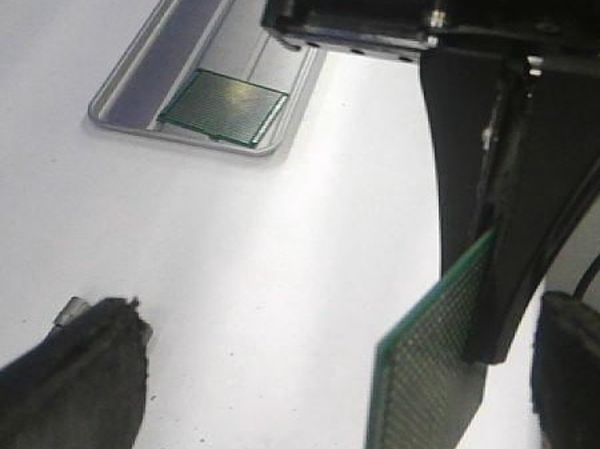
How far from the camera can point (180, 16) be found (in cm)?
55.5

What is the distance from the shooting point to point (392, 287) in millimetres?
392

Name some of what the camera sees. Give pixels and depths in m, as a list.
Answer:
- board [426,417]: 0.138 m

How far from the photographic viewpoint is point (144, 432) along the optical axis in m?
0.351

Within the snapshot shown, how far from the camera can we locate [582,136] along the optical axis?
0.446ft

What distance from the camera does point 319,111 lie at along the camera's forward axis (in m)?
0.484

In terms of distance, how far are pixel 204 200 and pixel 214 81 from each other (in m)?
0.114

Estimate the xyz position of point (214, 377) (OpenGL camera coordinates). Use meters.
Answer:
(-0.047, -0.083, -0.366)

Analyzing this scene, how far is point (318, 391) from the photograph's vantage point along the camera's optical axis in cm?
35.8

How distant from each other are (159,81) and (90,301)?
0.191 m

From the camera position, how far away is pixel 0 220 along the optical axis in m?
0.439

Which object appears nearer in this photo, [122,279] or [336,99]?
[122,279]

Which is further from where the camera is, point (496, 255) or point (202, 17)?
point (202, 17)

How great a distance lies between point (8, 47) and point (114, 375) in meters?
0.523

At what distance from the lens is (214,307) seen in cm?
39.2

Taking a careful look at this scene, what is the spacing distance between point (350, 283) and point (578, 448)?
294 millimetres

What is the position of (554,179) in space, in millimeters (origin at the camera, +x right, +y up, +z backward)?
(55, 10, -140)

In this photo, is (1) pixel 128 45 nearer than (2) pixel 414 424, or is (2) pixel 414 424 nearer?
(2) pixel 414 424
